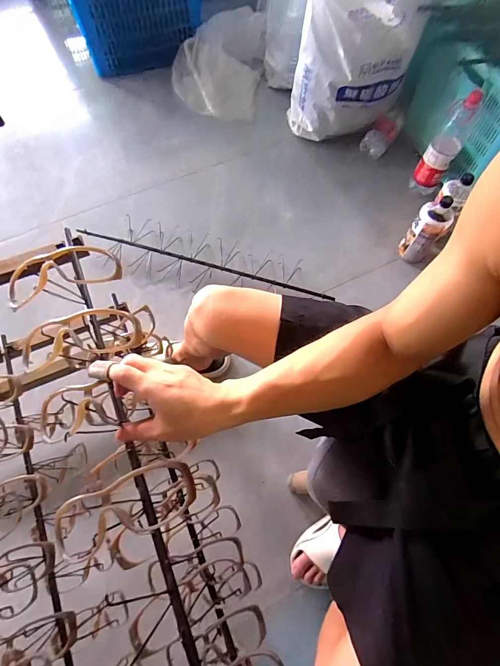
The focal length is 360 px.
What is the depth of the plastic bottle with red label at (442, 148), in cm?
99.9
